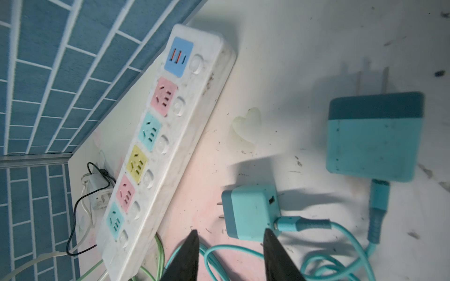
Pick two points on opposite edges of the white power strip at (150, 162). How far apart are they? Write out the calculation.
Real size: about 32.5 cm
Edges: (105, 266), (209, 32)
Size in pixels = sqrt((209 - 105)^2 + (266 - 32)^2) = 256 px
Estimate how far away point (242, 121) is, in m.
0.166
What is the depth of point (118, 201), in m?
0.222
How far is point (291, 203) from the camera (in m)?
0.139
